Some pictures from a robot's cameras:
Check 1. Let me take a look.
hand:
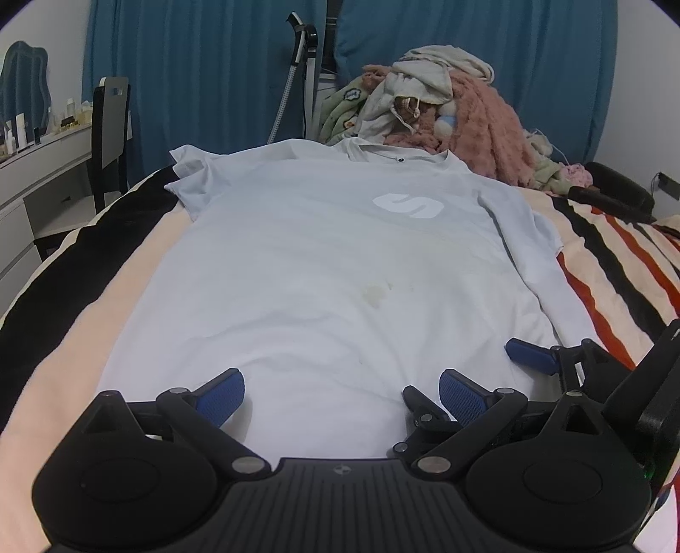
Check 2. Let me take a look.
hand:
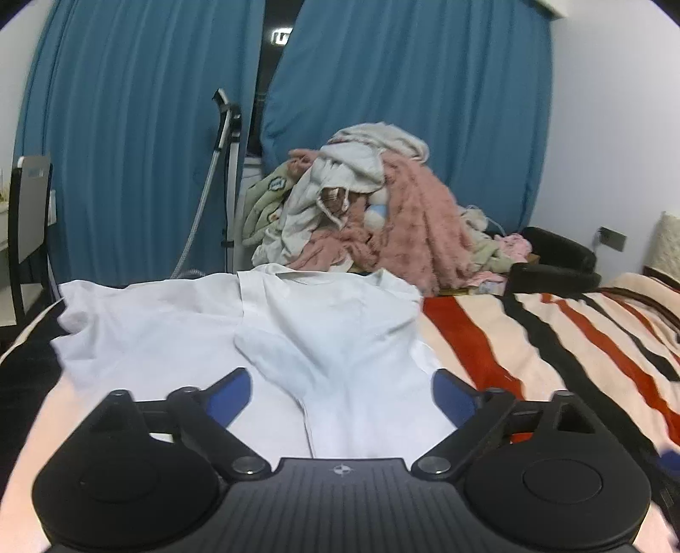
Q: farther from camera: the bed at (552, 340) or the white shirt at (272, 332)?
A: bed
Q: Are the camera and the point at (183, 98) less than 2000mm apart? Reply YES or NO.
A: YES
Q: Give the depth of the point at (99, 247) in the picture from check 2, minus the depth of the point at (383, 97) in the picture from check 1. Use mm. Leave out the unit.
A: 209
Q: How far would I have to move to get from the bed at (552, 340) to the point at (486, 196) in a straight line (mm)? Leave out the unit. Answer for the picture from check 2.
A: 1470
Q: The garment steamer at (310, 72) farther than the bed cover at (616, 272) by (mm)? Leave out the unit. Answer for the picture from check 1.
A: 634
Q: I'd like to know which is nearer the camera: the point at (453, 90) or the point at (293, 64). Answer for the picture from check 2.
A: point at (293, 64)
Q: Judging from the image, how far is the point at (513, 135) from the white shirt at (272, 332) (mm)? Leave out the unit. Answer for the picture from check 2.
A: 1981
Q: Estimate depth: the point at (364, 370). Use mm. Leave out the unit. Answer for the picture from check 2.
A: 354
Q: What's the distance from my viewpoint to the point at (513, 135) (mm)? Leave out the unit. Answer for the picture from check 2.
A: 1594
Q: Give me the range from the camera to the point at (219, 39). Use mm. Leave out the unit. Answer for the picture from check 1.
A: 1072
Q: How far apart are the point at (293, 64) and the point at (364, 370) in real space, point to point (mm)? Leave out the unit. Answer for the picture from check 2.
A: 1442
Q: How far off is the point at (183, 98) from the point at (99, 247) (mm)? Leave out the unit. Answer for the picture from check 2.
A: 832
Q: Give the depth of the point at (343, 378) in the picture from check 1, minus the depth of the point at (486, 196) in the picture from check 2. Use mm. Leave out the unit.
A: -1516
